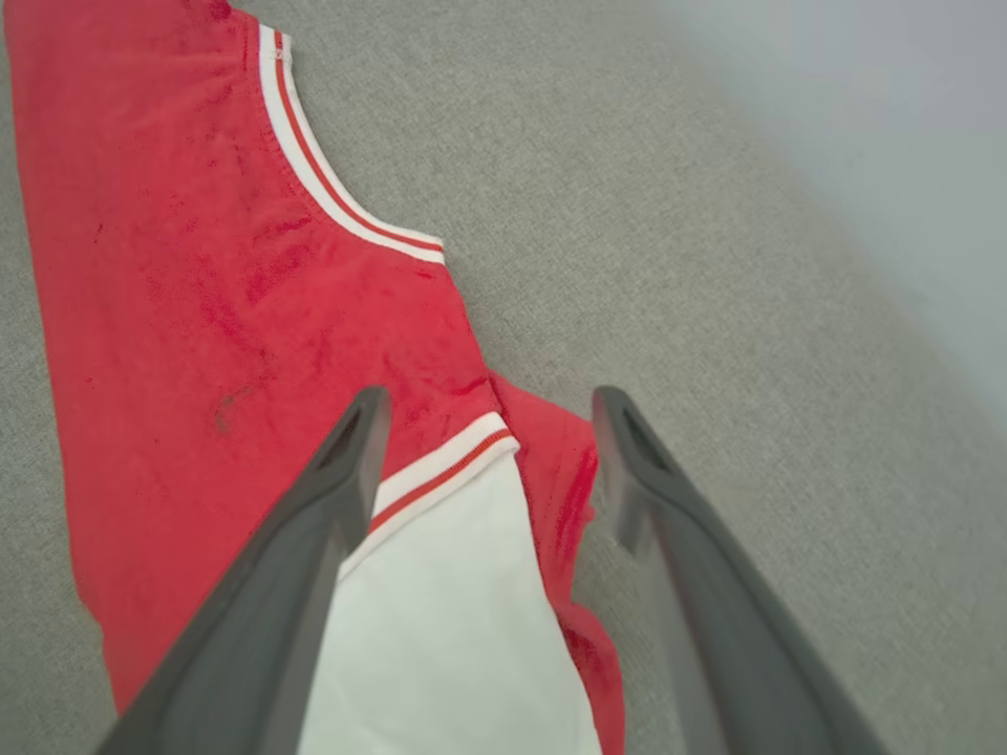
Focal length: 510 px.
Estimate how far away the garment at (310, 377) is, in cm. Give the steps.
Actual size ≈ 18.0 cm
Endpoints: (56, 412), (478, 354)
Size in pixels = √((478 − 56)² + (412 − 354)²) = 426 px
Depth = focal length × actual size / size in pixels = 510 × 18.0 / 426 = 21.5 cm
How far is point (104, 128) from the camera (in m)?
0.227
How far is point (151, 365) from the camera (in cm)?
21.4
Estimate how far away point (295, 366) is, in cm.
21.7
